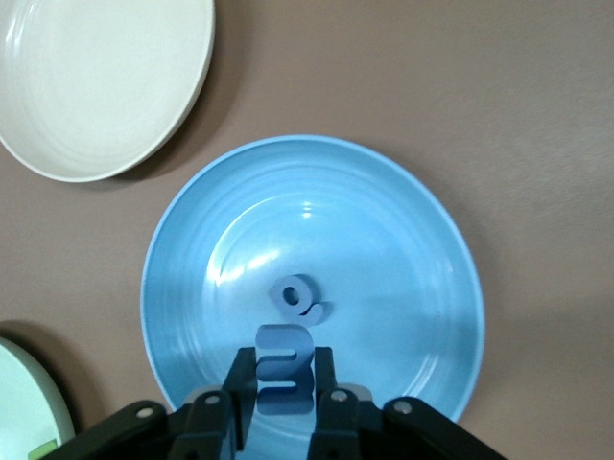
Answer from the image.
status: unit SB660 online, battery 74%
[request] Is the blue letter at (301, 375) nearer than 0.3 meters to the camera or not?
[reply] yes
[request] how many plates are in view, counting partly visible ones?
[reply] There are three plates in view.
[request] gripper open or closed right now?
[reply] The gripper is closed on a blue piece.
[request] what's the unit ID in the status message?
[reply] The unit ID is SB660.
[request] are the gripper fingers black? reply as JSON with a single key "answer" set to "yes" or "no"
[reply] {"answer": "yes"}
